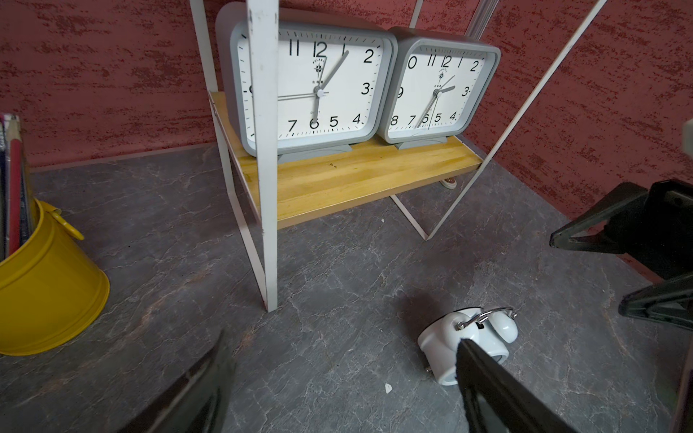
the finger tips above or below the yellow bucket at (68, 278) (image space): below
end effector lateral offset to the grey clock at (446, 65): 11.0cm to the right
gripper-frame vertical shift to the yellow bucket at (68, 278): 6.2cm down
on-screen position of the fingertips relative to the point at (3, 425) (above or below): above
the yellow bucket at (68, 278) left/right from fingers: 25.3cm to the left
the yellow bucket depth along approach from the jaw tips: 11.2cm
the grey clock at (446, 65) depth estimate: 26.2cm
